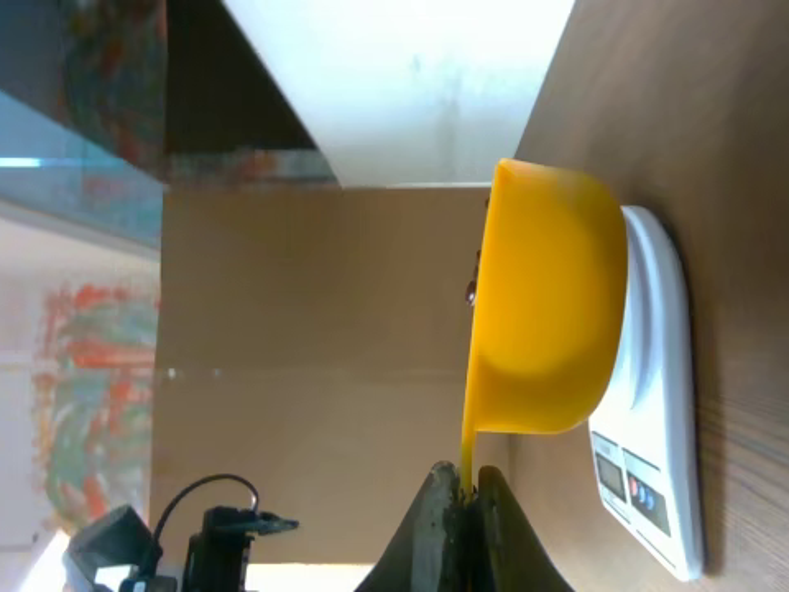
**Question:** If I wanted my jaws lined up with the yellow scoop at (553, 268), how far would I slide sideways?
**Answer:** For the yellow scoop: 1.5 centimeters to the right.

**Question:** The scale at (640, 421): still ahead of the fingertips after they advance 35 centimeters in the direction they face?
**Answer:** no

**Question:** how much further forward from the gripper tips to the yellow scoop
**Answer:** Roughly 2.4 centimeters ahead of the tips.

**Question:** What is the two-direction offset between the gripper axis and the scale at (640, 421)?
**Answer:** You'd move 9.8 centimeters to the right and 13.0 centimeters down.

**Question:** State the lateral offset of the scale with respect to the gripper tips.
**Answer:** Close to 9.8 centimeters to the right.

